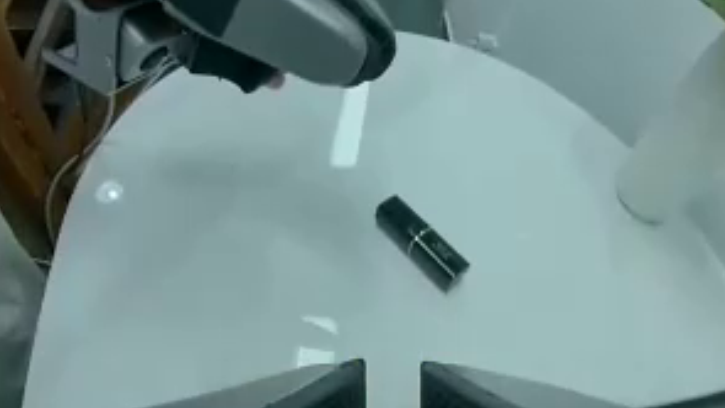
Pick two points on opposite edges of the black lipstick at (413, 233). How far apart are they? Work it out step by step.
Real span ≈ 7.3 cm
Opposite edges: (382, 202), (458, 279)
Apparent span = √((458 - 382)² + (279 - 202)²) = 108 px
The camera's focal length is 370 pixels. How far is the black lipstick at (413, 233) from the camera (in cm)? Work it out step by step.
Distance = focal length · real span / apparent span = 370 · 7.3 / 108 = 25.0 cm
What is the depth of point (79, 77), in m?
0.156
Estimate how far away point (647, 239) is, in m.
0.299
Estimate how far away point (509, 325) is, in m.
0.228
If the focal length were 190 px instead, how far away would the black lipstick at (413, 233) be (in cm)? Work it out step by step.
Distance = focal length · real span / apparent span = 190 · 7.3 / 108 = 12.8 cm
